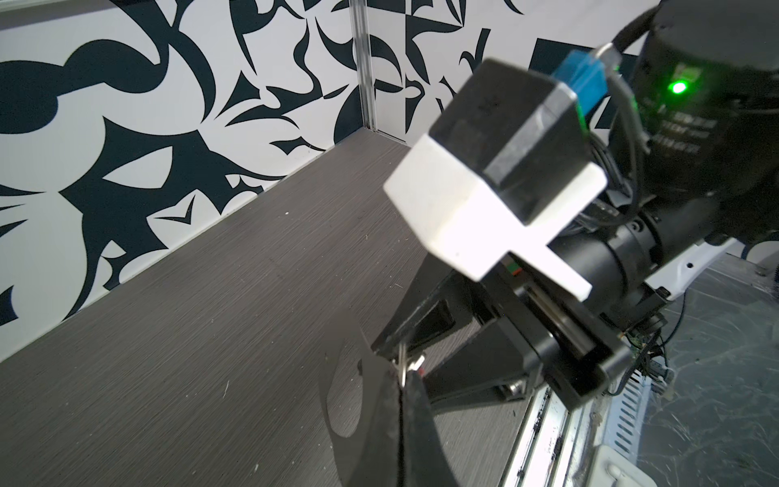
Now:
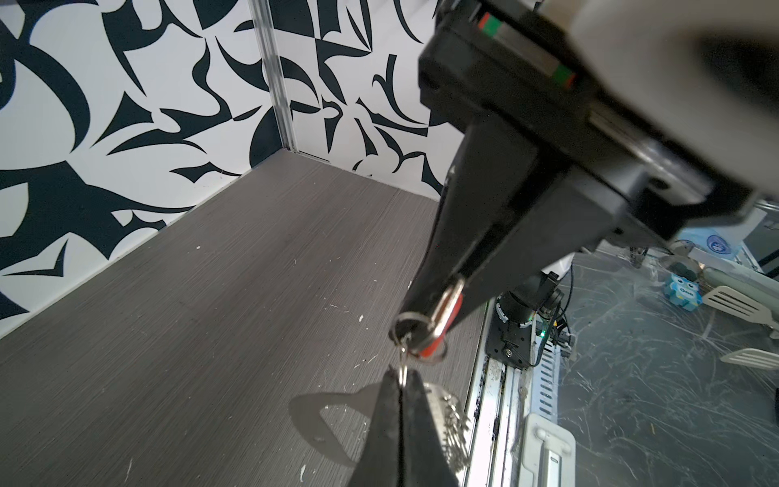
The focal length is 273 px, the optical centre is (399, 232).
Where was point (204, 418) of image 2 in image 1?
[282, 362]
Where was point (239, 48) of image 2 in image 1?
[334, 27]
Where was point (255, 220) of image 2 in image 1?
[333, 193]
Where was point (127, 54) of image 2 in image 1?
[245, 36]
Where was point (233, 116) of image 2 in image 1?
[323, 94]
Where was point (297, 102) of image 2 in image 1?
[381, 81]
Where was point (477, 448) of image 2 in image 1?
[533, 463]
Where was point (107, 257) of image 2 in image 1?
[220, 213]
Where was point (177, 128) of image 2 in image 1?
[277, 104]
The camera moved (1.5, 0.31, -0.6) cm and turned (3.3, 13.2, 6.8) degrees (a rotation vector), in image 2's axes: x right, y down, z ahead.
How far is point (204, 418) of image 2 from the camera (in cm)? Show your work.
Match in image 1: (282, 362)
Lens distortion: small, but non-square pixels can throw off triangulation
Depth by eye ≈ 38.0 cm
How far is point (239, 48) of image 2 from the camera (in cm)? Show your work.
Match in image 1: (334, 27)
Lens distortion: small, but non-square pixels can throw off triangulation
Depth by eye ≈ 68.4 cm
